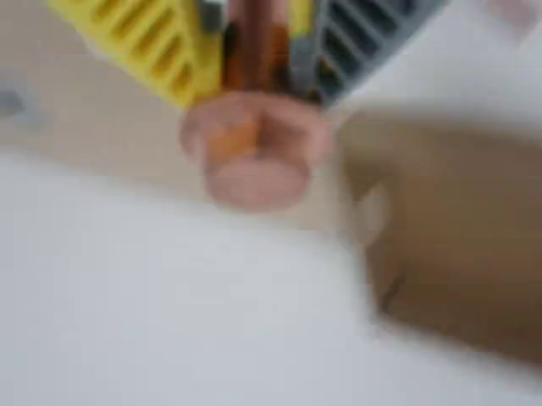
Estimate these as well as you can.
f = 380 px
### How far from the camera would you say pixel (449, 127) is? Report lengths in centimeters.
Along the camera's viewing axis, pixel (449, 127) is 32.5 centimeters out.

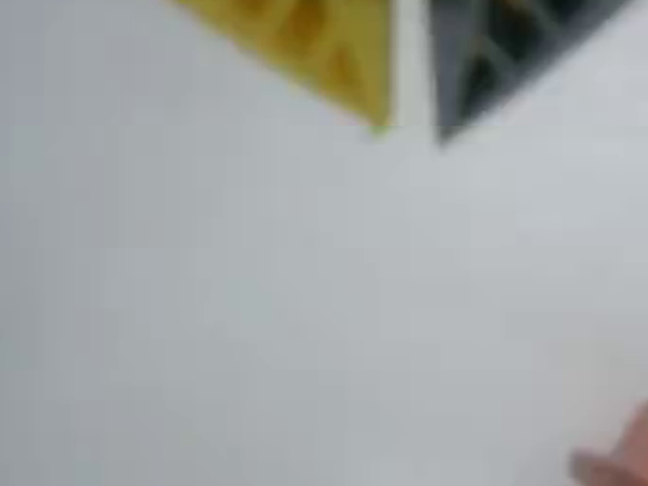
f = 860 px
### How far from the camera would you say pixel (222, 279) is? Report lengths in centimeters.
Along the camera's viewing axis, pixel (222, 279) is 18.8 centimeters out.

